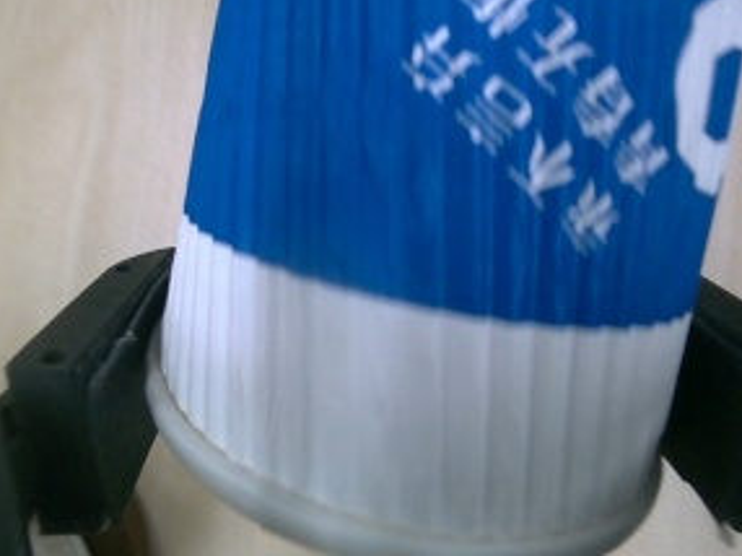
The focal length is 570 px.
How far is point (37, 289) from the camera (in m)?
0.18
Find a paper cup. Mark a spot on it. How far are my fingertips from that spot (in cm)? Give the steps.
Where the fingertips would meet: at (385, 281), depth: about 11.4 cm
Paper cup: at (460, 139), depth: about 4.5 cm
Forward = object depth - fingertip depth = 4.5 - 11.4 = -6.9 cm
Right of the fingertips: about 0.0 cm
Down from the fingertips: about -1.6 cm
Total distance = sqrt(forward^2 + right^2 + down^2) = sqrt((-6.9)^2 + 0.0^2 + (-1.6)^2) = 7.1 cm
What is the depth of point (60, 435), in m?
0.06
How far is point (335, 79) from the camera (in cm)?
4.7
